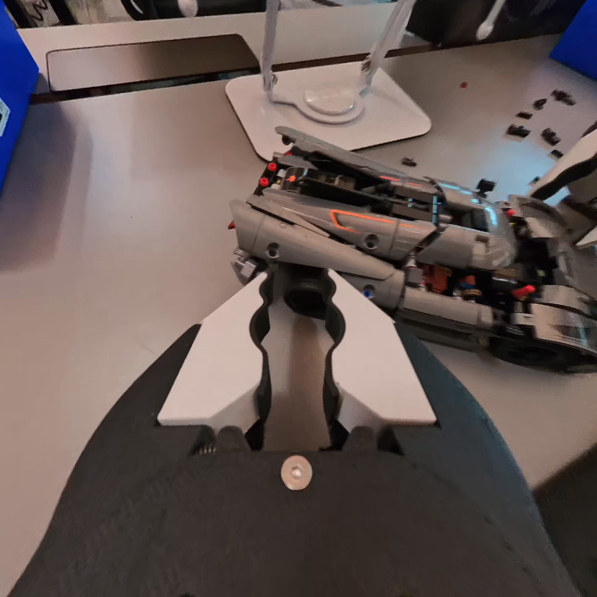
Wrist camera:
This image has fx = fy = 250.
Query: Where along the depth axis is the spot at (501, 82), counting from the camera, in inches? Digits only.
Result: 14.9
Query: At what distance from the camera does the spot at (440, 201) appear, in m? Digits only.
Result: 0.165
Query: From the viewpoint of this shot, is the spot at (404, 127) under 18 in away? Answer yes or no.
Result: yes
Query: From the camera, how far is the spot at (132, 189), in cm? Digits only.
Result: 23.6
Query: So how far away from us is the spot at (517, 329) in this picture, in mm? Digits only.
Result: 154
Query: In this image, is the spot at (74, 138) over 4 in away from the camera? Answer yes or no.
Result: yes
